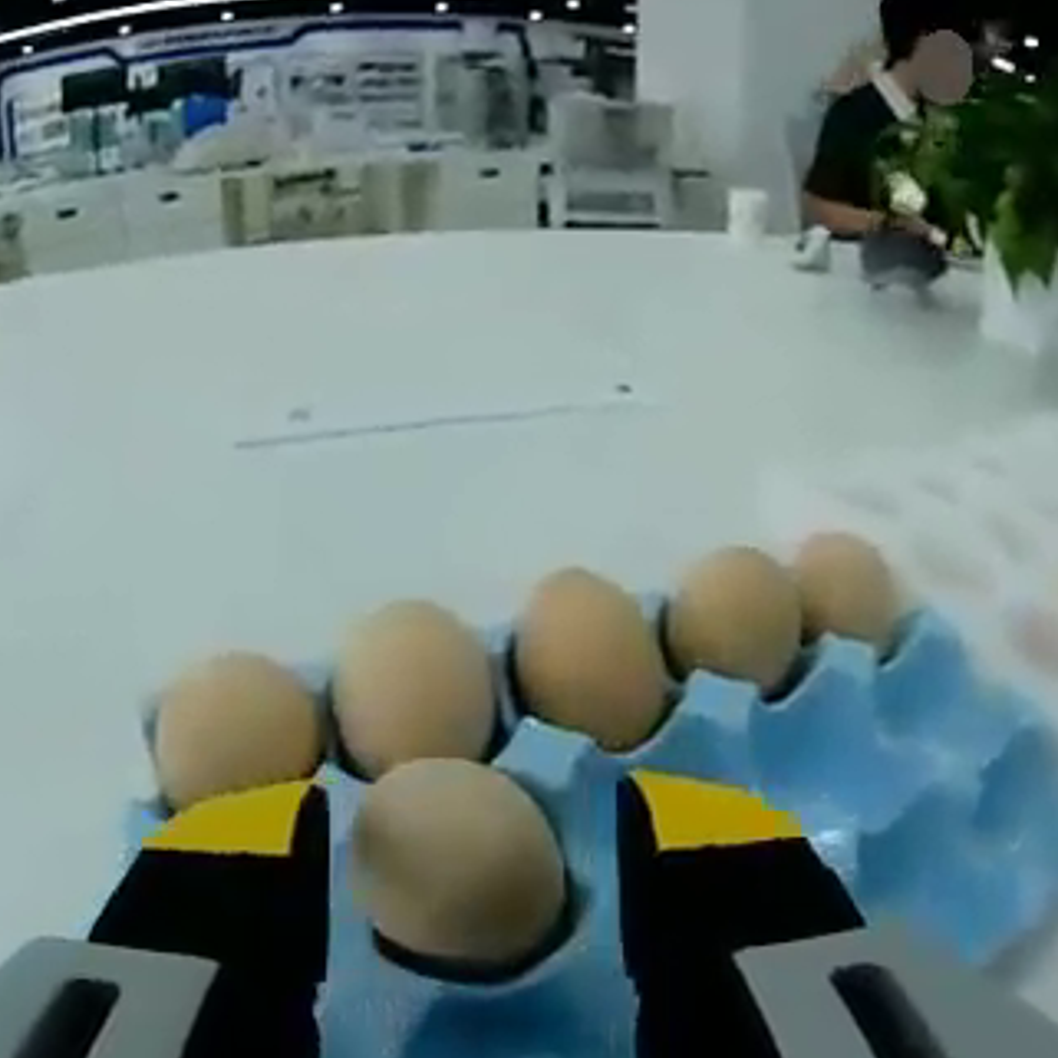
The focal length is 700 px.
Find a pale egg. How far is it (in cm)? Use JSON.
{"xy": [413, 690], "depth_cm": 15.5}
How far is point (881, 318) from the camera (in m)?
0.65
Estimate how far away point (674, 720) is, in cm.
15.8
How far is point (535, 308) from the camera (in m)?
0.62
